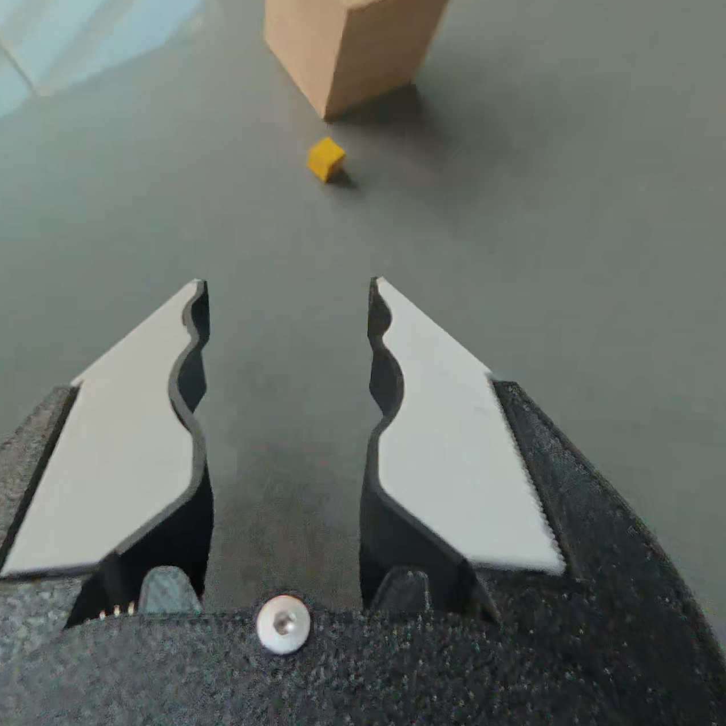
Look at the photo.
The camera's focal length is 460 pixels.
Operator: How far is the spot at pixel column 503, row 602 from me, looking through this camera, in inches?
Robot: Looks like 2.5 in.
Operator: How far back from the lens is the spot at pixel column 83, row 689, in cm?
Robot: I'd estimate 4.5 cm.
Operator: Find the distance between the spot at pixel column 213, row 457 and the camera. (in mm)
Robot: Somewhere near 149 mm.
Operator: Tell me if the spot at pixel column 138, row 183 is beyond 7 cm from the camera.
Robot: Yes
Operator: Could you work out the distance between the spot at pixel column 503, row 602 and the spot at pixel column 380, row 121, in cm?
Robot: Roughly 19.5 cm.
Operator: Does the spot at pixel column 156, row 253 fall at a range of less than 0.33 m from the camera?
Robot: Yes
